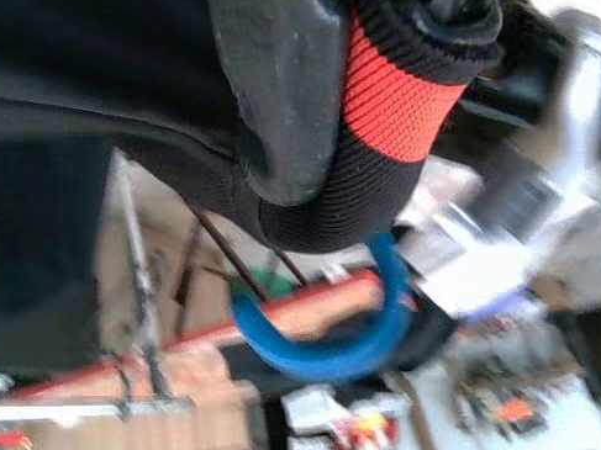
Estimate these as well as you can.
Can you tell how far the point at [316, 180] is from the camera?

72 millimeters

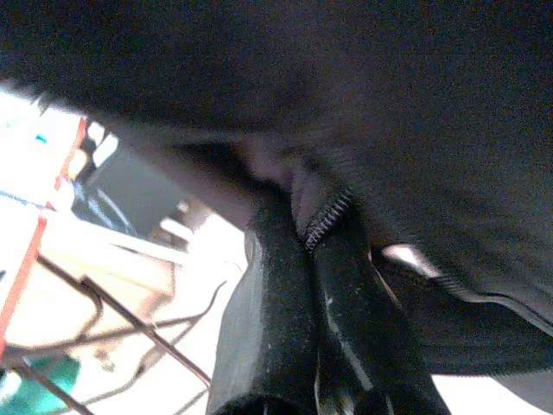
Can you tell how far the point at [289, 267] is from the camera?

64 millimeters

